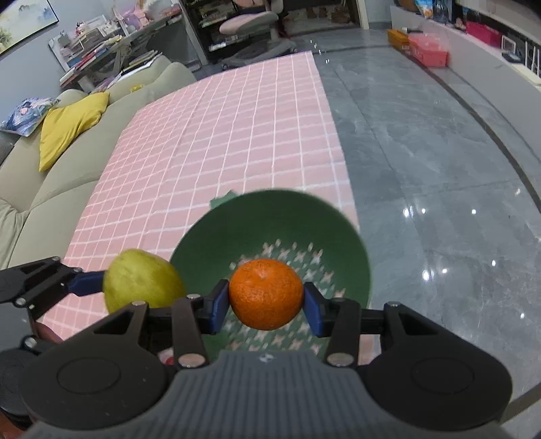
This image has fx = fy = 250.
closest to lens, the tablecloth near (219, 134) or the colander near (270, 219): The colander
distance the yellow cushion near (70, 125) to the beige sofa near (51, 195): 45.6 cm
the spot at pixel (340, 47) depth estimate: 166.0 cm
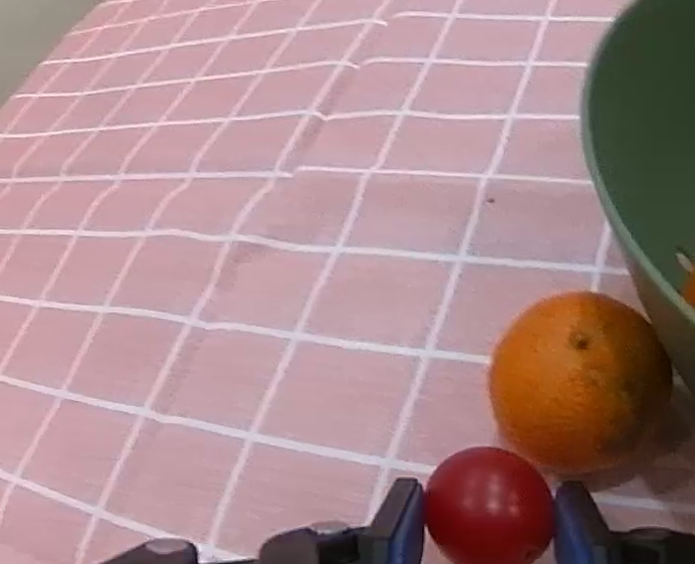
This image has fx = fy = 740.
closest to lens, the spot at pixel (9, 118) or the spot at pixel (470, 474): The spot at pixel (470, 474)
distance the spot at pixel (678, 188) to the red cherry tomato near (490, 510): 11.6 cm
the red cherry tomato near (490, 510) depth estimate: 13.8 cm
